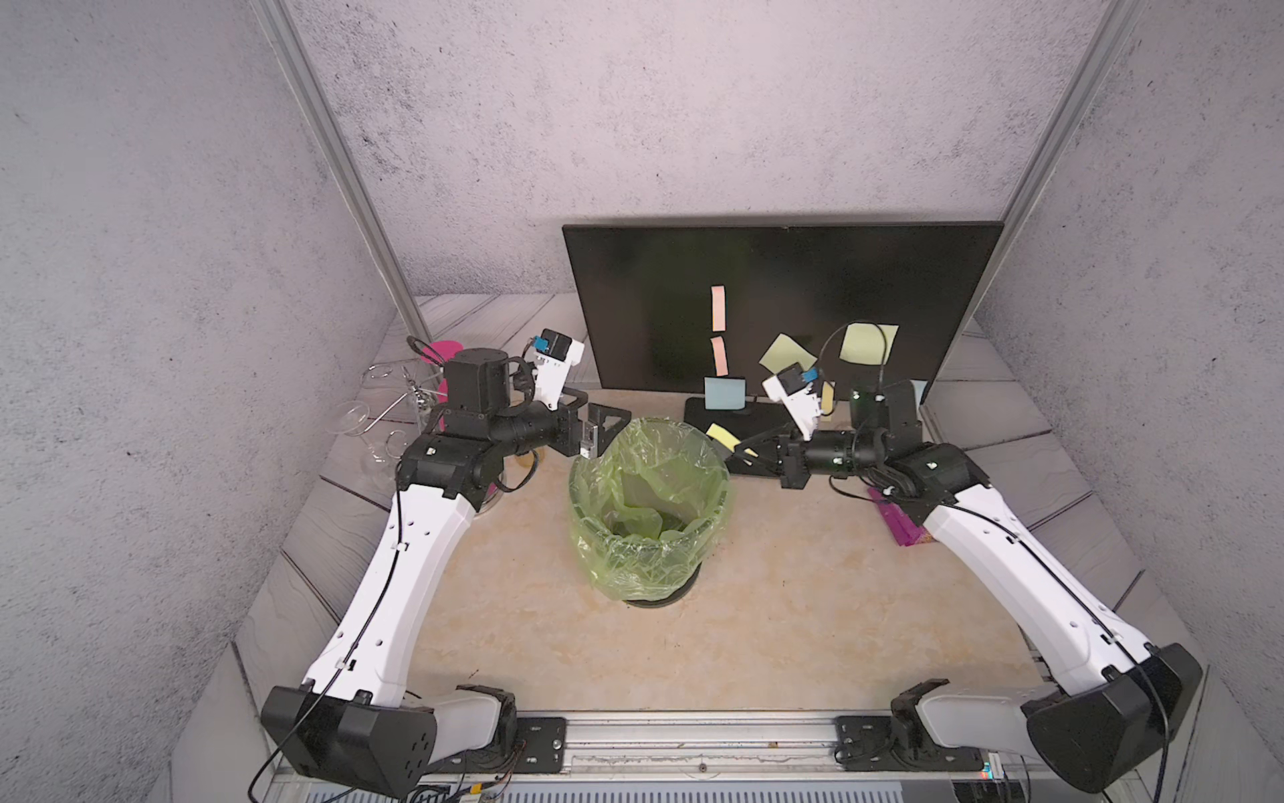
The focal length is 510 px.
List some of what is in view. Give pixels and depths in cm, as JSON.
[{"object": "clear wine glass", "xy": [352, 416], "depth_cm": 80.3}]
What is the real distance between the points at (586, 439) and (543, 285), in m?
0.564
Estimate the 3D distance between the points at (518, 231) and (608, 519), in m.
0.575
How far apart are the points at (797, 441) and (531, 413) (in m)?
0.318
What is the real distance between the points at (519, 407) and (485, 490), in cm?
12.1
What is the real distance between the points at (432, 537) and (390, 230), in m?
0.764
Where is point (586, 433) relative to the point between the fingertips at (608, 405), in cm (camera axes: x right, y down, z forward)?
-1.7, 3.7, -8.7
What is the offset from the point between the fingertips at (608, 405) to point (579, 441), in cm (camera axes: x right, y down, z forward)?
-2.7, 4.7, -8.1
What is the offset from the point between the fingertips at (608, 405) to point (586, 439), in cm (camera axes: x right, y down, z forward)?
-1.9, 4.4, -8.4
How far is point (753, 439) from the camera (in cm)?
66.8
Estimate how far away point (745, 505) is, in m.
1.022
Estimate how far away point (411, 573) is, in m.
0.430
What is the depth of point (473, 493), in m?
0.494
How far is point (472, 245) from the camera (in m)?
0.993
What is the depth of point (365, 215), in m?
0.914
